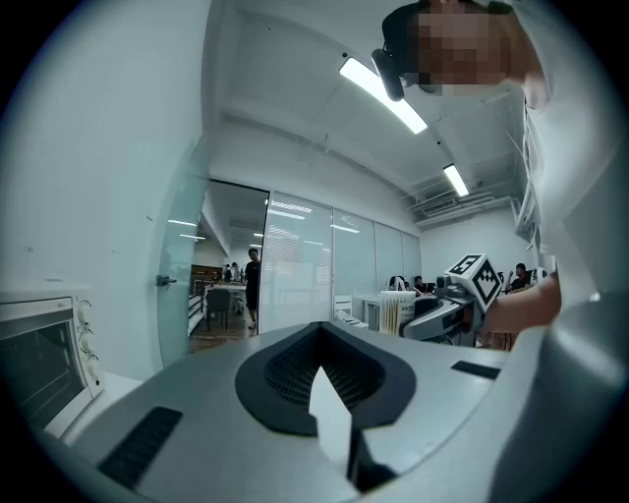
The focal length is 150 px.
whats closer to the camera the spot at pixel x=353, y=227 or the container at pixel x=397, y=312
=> container at pixel x=397, y=312
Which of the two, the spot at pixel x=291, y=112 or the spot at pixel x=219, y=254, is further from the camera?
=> spot at pixel x=219, y=254
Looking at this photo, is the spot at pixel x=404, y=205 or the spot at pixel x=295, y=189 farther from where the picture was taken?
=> spot at pixel x=404, y=205
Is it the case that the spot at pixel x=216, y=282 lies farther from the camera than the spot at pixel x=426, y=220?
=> No.
